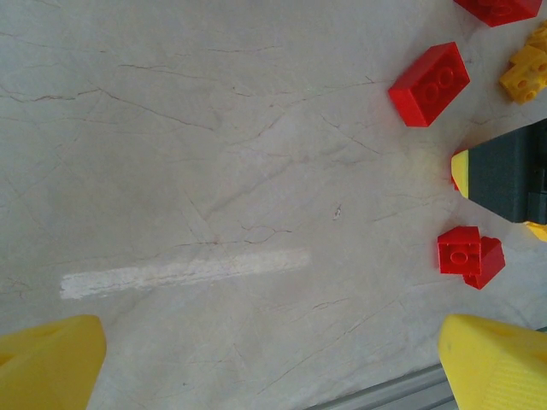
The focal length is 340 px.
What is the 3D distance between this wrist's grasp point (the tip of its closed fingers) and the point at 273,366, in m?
0.17

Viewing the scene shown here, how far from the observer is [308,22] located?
197mm

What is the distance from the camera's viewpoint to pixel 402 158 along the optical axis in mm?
251

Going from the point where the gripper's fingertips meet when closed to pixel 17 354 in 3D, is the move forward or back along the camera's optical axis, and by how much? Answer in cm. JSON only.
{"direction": "back", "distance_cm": 2.5}

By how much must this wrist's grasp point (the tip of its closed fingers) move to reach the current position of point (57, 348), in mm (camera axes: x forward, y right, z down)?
(-19, -48, -3)

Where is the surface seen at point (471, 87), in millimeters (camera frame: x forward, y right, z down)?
(264, 161, -94)

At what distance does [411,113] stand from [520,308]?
30.3 centimetres

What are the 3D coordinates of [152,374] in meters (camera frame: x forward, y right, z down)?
(0.208, -0.073, 0.105)

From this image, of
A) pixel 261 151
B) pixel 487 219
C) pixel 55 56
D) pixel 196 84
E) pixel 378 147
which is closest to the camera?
pixel 55 56

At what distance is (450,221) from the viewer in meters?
0.29

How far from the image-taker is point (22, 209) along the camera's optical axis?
160 millimetres

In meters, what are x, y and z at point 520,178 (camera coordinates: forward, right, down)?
(0.201, 0.153, -0.017)

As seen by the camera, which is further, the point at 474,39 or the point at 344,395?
the point at 344,395

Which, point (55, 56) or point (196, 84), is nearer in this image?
point (55, 56)

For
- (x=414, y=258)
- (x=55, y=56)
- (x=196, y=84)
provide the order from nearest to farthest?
(x=55, y=56)
(x=196, y=84)
(x=414, y=258)

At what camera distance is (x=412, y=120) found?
9.08 inches

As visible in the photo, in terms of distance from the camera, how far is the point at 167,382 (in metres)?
0.21

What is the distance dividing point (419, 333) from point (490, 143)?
186 millimetres

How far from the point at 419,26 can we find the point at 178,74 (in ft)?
0.56

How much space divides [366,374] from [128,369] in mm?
199

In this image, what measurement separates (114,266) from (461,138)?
10.79 inches

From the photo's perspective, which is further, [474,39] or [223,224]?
[474,39]

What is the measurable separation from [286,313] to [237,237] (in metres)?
0.07

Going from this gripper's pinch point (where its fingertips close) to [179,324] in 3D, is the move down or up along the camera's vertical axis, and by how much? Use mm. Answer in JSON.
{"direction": "down", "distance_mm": 38}

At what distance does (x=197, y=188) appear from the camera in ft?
0.63

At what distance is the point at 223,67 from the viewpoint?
18.3cm

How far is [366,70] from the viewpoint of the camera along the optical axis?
0.22m
